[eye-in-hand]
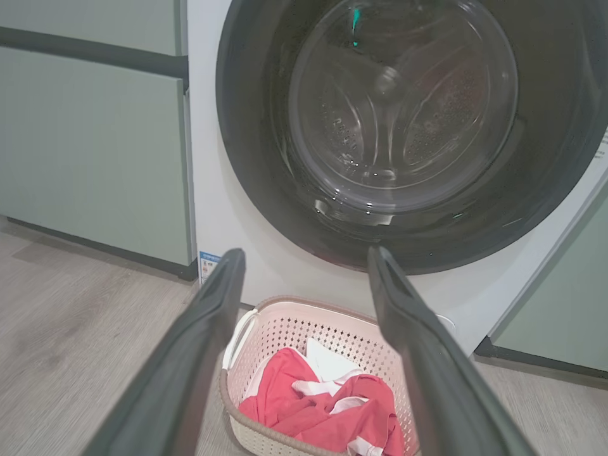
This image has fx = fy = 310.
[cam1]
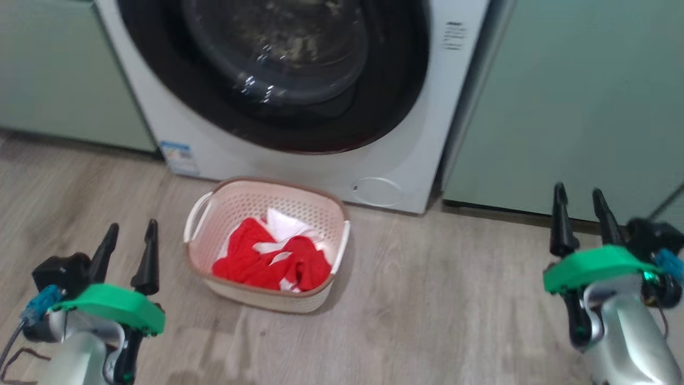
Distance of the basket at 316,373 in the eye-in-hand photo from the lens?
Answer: 0.564 m
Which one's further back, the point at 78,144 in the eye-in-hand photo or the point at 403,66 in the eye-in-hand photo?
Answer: The point at 78,144 in the eye-in-hand photo
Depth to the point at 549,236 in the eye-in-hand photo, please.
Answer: 0.464 m
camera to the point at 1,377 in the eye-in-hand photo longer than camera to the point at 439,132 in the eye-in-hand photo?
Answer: Yes
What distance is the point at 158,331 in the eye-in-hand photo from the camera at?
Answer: 0.654 m
